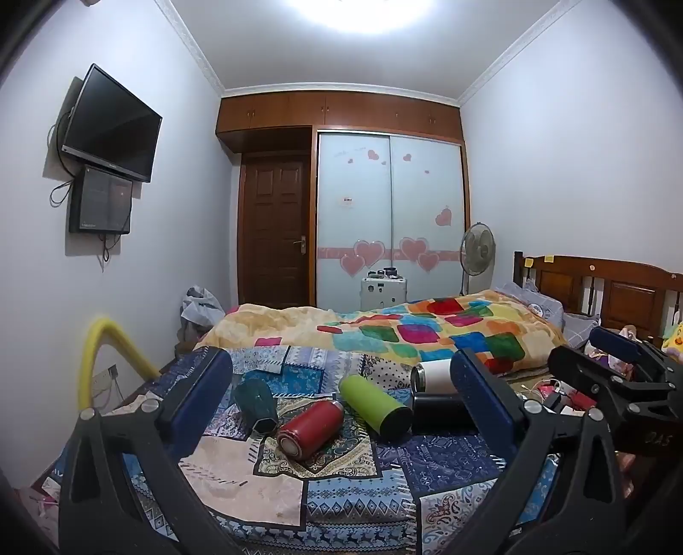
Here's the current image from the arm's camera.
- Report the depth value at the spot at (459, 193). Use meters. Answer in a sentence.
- I'd estimate 2.38 m.
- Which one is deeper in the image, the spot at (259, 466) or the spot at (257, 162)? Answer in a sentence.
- It's the spot at (257, 162).
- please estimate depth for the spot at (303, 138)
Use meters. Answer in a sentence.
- It's roughly 2.50 m from the lens.
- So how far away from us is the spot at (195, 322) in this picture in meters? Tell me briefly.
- Depth: 1.68 m.
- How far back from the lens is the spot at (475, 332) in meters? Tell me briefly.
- 0.98 m or so.
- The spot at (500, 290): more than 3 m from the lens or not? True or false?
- false
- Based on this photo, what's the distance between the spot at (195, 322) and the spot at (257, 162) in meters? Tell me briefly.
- 2.06 m
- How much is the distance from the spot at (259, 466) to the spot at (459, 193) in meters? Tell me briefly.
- Close to 2.69 m.
